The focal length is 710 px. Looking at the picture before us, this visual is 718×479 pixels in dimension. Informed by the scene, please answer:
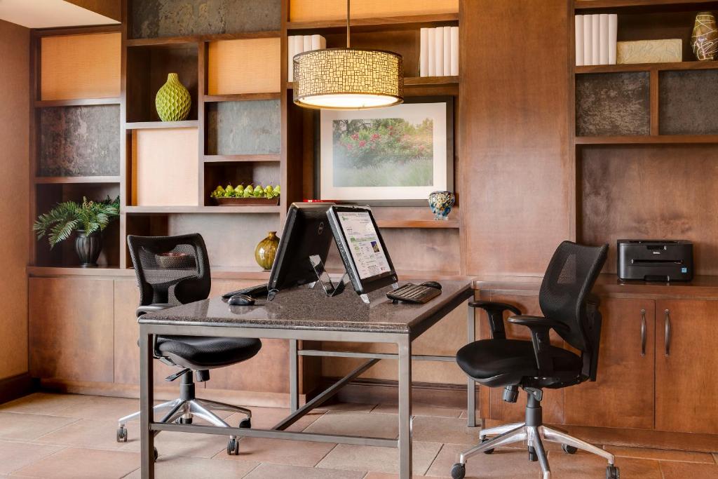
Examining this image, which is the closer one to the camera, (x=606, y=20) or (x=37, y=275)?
(x=606, y=20)

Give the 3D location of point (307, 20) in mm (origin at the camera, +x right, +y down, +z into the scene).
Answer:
(-323, -1373, 4465)

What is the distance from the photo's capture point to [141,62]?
4.94m

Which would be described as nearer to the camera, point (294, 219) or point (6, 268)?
point (294, 219)

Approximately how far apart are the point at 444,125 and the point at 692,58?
4.96ft

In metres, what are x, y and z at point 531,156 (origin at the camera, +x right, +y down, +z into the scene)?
(0.99, -0.48, 4.07)

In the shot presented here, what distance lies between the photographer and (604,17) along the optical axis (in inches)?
157

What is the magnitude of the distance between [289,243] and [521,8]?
2127 mm

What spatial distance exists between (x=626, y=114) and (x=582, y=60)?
0.39 m

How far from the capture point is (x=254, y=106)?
4.62 m

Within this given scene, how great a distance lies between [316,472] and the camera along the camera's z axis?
3420 millimetres

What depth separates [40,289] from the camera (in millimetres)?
4816

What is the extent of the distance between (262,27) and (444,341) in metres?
2.35

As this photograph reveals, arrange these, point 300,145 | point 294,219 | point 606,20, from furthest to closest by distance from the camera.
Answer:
1. point 300,145
2. point 606,20
3. point 294,219

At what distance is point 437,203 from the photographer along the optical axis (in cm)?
439

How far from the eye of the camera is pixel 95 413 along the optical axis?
173 inches

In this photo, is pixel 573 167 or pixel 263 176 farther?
pixel 263 176

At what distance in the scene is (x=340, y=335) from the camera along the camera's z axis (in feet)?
7.63

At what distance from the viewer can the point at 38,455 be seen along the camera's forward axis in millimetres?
3658

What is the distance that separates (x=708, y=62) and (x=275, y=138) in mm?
2556

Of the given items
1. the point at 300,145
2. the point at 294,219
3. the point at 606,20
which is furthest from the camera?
the point at 300,145

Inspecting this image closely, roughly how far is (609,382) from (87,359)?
10.8ft

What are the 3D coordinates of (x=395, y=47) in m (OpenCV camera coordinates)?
(0.24, -1.26, 4.68)
